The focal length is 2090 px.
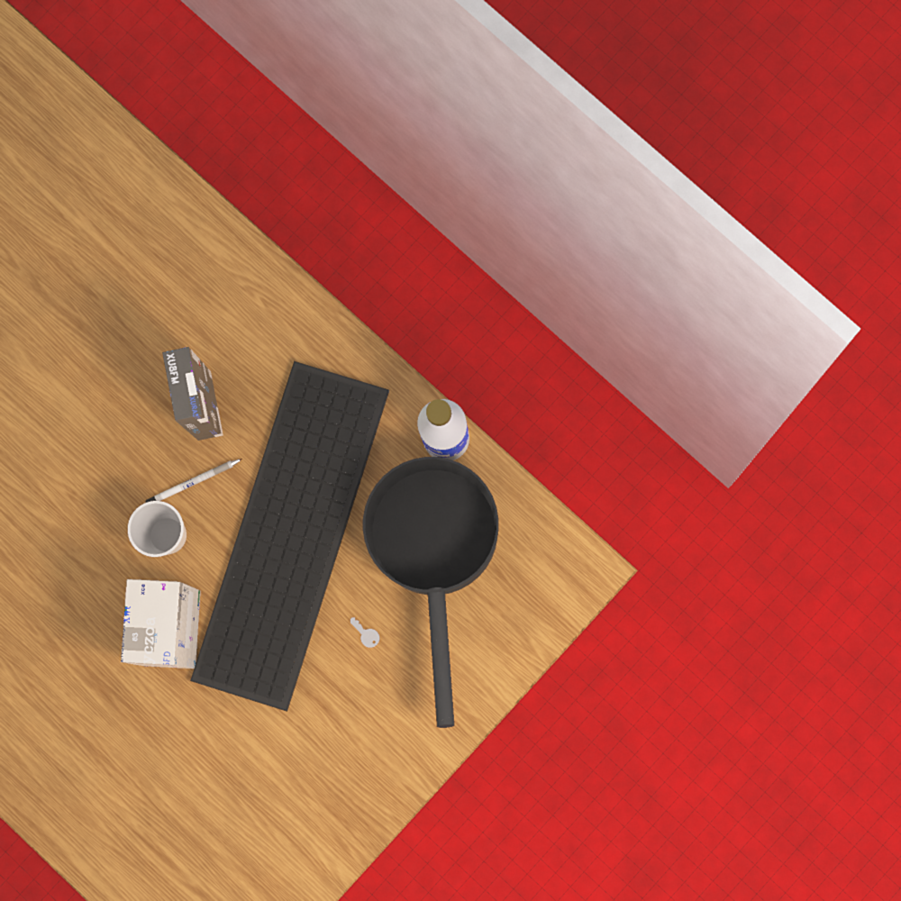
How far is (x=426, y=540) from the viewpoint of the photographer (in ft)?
8.817

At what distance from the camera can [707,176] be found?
11.391 ft

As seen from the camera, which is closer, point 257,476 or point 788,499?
point 257,476

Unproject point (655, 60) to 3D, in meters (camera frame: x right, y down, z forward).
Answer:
(0.344, -0.654, 3.502)

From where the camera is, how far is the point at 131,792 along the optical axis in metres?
2.663

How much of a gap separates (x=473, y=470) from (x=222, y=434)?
1.083ft

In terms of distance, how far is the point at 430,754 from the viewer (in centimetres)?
265.5

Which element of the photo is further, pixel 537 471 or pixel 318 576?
pixel 537 471

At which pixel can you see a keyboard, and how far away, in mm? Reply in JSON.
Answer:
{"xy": [290, 536], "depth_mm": 2682}

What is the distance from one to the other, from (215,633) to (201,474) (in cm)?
20.8

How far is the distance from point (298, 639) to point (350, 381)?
339 millimetres

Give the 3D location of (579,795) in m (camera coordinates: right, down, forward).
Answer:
(0.207, 0.552, 3.345)

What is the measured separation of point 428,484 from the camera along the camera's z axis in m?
2.697

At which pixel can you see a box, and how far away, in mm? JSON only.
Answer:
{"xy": [160, 623], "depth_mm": 2527}

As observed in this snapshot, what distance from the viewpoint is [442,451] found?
261.0 centimetres

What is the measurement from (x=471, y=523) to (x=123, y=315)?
535 mm

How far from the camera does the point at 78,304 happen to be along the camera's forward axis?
2750mm

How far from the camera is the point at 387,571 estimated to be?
8.806ft

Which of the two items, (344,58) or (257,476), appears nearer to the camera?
(257,476)
